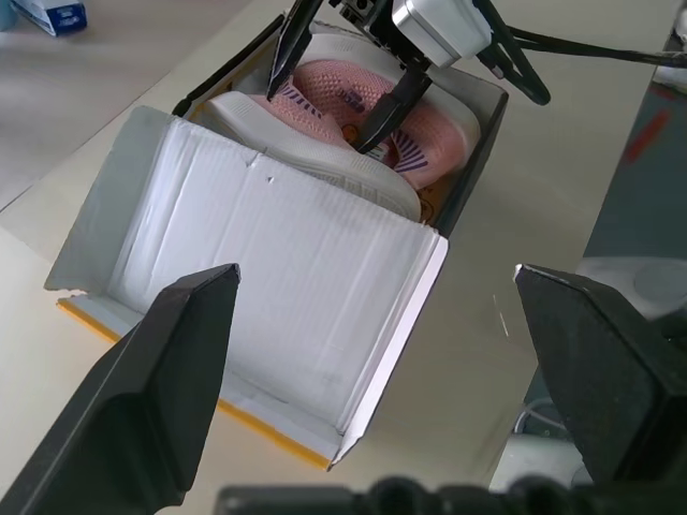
The pink shoes at pixel (365,113) is at a depth of 0.293 m.
Looking through the camera, the spot at pixel (595,208) is about 0.328 m away.
Looking through the camera, the spot at pixel (158,317) is about 0.071 m away.
Taking depth into account, the pink shoes at pixel (365,113) and the spot at pixel (158,317) are 0.252 m apart.
The distance from the camera to the spot at pixel (344,124) is 0.299 m.
